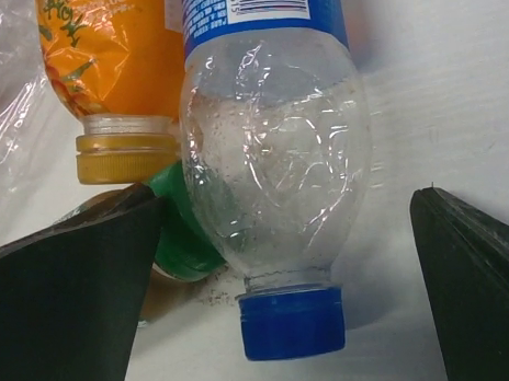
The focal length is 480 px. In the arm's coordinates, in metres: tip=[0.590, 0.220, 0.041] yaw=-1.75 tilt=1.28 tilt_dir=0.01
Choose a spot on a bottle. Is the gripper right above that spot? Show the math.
Bottle: pixel (274, 116)
Spot straight below the gripper: (286, 195)
Gap right in the image ≈ 0.004 m
Gap up in the image ≈ 0.021 m
Image right, in the arm's axes = (cos(yaw), sin(yaw)) = (cos(-1.75), sin(-1.75)) = (-0.178, -0.984)
Image up, in the arm's axes = (-sin(yaw), cos(yaw)) = (0.984, -0.178)
Move = gap right × image right + gap up × image up = 0.004 × (-0.178, -0.984) + 0.021 × (0.984, -0.178) = (0.020, -0.008) m
Target = tip + move = (0.590, 0.220) + (0.020, -0.008) = (0.610, 0.212) m
Distance to move = √(0.020² + (-0.008)²) = 0.022 m
Lined up (within 0.02 m)? 0.022 ≥ 0.02, so no
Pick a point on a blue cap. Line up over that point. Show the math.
Blue cap: pixel (291, 318)
Spot straight below the gripper: (286, 195)
Gap right in the image ≈ 0.008 m
Gap up in the image ≈ -0.036 m
Image right, in the arm's axes = (cos(yaw), sin(yaw)) = (cos(-1.75), sin(-1.75)) = (-0.178, -0.984)
Image up, in the arm's axes = (-sin(yaw), cos(yaw)) = (0.984, -0.178)
Move = gap right × image right + gap up × image up = 0.008 × (-0.178, -0.984) + (-0.036) × (0.984, -0.178) = (-0.037, -0.001) m
Target = tip + move = (0.590, 0.220) + (-0.037, -0.001) = (0.553, 0.219) m
Distance to move = √((-0.037)² + (-0.001)²) = 0.037 m
Lined up before moving (within 0.02 m)? 0.037 ≥ 0.02, so no
